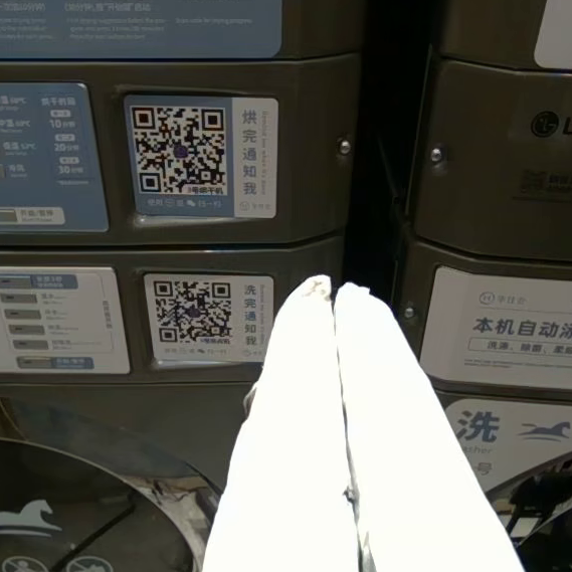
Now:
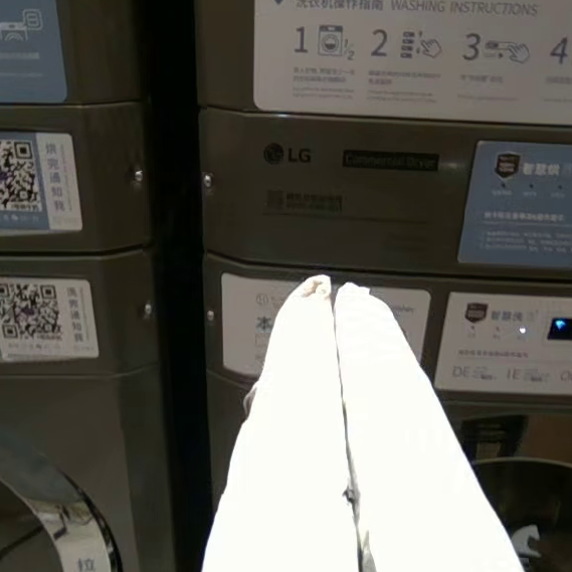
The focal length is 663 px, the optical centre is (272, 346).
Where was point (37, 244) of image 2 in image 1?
[215, 235]
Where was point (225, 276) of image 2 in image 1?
[441, 271]
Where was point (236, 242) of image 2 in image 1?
[465, 232]
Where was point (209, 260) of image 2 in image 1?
[422, 251]
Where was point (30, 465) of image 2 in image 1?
[174, 475]
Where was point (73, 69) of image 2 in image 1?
[293, 13]
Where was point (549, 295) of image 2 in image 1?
out of view
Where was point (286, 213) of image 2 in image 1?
[542, 198]
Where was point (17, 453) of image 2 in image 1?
[161, 463]
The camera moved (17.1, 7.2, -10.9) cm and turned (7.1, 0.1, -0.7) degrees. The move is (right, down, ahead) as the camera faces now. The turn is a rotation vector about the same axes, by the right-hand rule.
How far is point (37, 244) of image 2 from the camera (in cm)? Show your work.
In image 1: (215, 235)
Lens distortion: small
Without the rotation = (215, 235) rotated by (-7.1, -0.1, 0.7) degrees = (215, 317)
Disparity in x = 215 - 37 = 178 px
Pixels from centre = 215 - 272 = -57 px
Depth = (focal length * move right - pixels from centre * move ahead) / disparity = (663 * 17.1 - (-57) * (-10.9)) / 178 = (11337.3 - 621.3) / 178 = 10716 / 178 = 60.2 cm
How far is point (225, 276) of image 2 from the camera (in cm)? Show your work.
In image 1: (441, 271)
Lens distortion: small
Without the rotation = (441, 271) rotated by (-7.1, -0.1, 0.7) degrees = (439, 356)
Disparity in x = 439 - 225 = 214 px
Pixels from centre = 439 - 272 = 167 px
Depth = (focal length * move right - pixels from centre * move ahead) / disparity = (663 * 17.1 - 167 * (-10.9)) / 214 = (11337.3 - (-1820.3)) / 214 = 13157.6 / 214 = 61.5 cm
